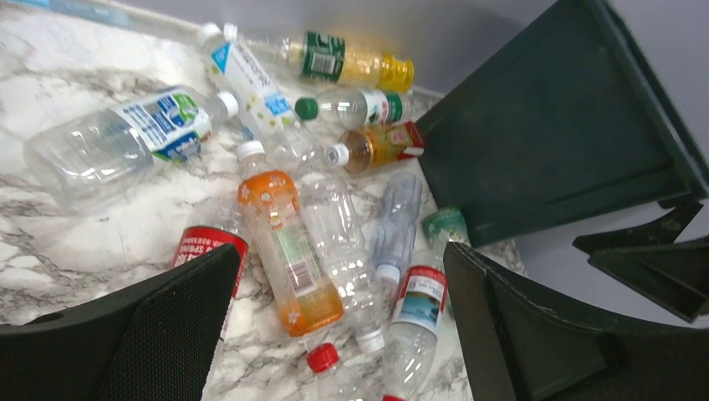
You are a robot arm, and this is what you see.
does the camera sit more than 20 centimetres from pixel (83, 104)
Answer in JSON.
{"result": true}

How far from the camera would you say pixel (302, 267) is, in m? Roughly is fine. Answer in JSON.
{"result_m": 0.37}

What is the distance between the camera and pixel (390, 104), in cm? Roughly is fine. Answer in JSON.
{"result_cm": 59}

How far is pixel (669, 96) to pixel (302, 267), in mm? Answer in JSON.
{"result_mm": 710}

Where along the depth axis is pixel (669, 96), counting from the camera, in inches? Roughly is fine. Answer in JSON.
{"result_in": 25}

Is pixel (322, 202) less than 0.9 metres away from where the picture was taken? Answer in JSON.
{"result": true}

